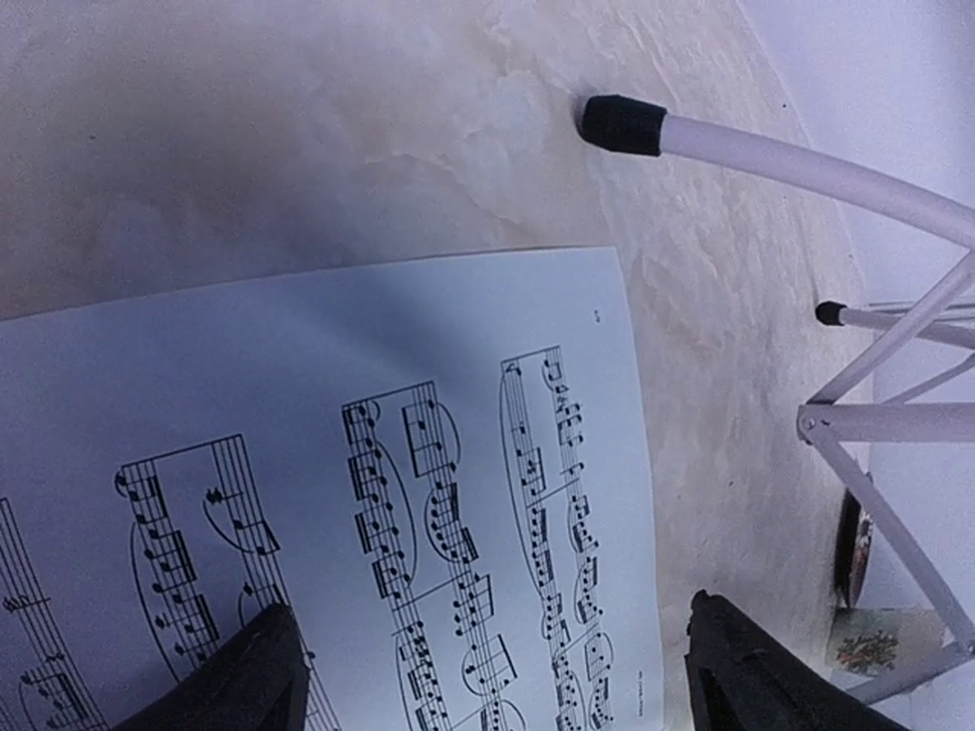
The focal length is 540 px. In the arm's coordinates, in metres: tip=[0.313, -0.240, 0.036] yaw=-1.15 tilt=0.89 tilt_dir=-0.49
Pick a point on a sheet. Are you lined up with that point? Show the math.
Sheet: at (398, 450)
Where the gripper would land if lowered vertically: (403, 592)
Offset right in the picture ≈ 0.001 m
Offset up in the picture ≈ 0.034 m
Picture right, in the arm's axes = (cos(yaw), sin(yaw)) = (cos(-1.15), sin(-1.15)) = (0.408, -0.913)
Picture up, in the arm's axes = (-sin(yaw), cos(yaw)) = (0.913, 0.408)
Move = offset right · picture right + offset up · picture up = 0.001 · (0.408, -0.913) + 0.034 · (0.913, 0.408) = (0.031, 0.013) m
Target = tip + move = (0.313, -0.240) + (0.031, 0.013) = (0.344, -0.227) m
Length of the move = √(0.031² + 0.013²) = 0.034 m
Lined up (within 0.02 m)? 0.034 ≥ 0.02, so no
